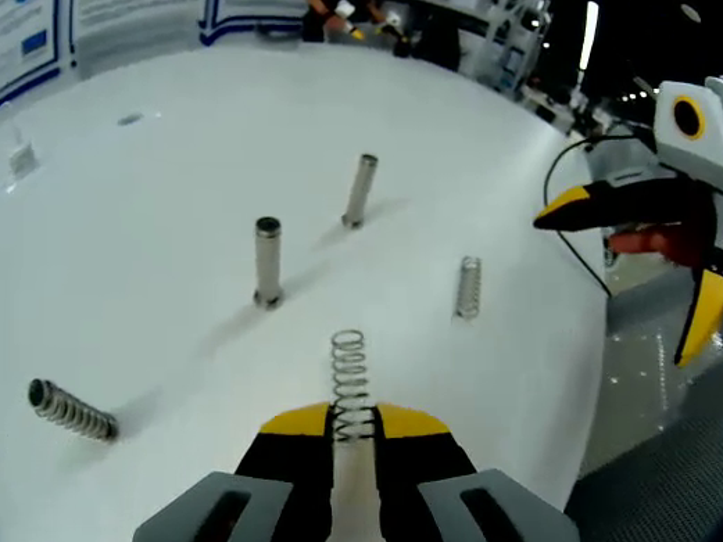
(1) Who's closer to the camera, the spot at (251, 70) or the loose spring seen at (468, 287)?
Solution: The loose spring seen at (468, 287).
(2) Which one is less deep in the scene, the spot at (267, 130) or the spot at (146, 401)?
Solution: The spot at (146, 401).
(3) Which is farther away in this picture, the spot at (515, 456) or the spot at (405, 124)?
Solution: The spot at (405, 124).
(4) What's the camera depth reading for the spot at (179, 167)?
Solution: Roughly 0.224m.
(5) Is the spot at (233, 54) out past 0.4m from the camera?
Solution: Yes.
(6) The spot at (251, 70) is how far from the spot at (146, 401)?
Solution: Roughly 0.639m.
